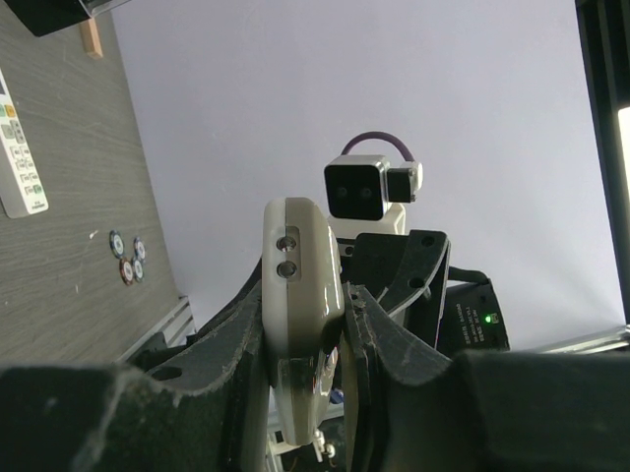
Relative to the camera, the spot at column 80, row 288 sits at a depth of 46.4 cm.
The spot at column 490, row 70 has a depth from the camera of 86.5 cm.
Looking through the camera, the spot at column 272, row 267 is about 11.0 cm away.
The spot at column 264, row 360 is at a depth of 8.3 cm.
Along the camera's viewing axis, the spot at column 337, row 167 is 29.6 cm out.
